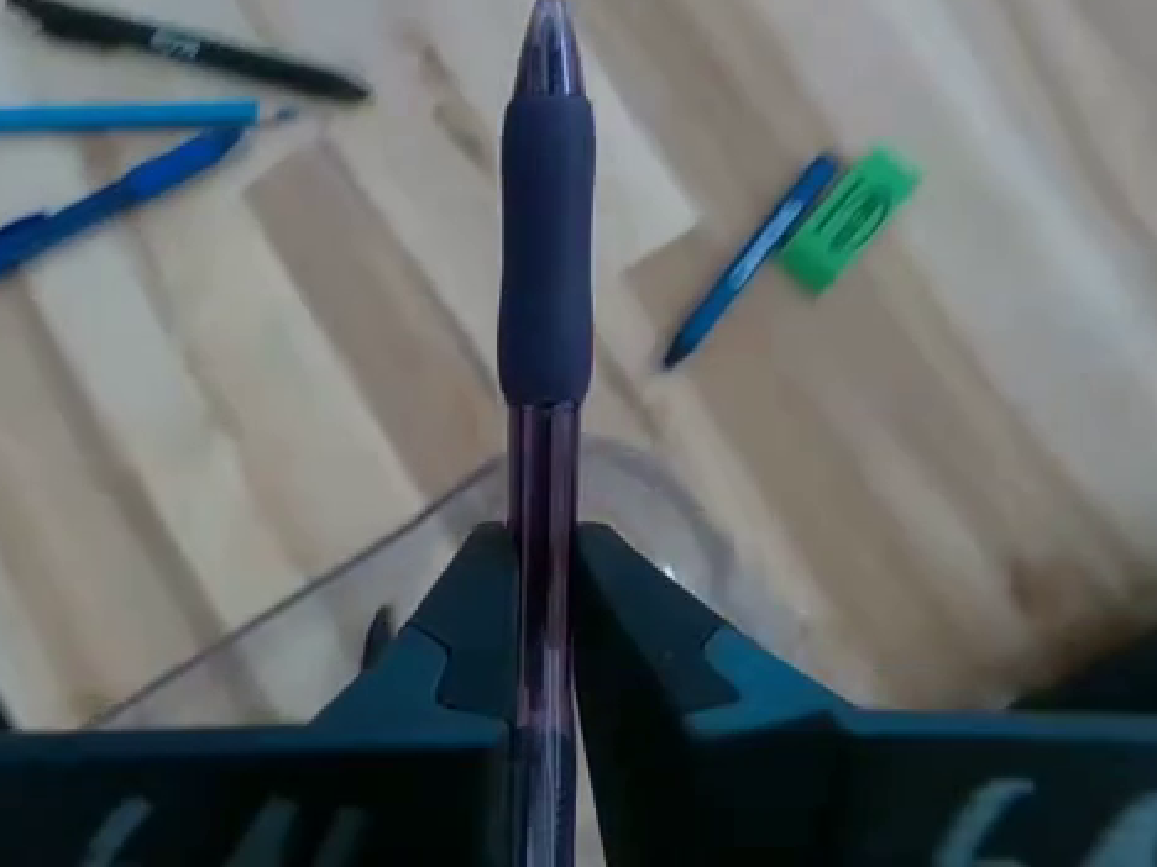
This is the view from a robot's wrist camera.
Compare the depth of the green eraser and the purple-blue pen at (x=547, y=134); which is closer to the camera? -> the purple-blue pen
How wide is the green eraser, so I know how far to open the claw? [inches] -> 0.8 inches
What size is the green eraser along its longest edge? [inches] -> 2.0 inches
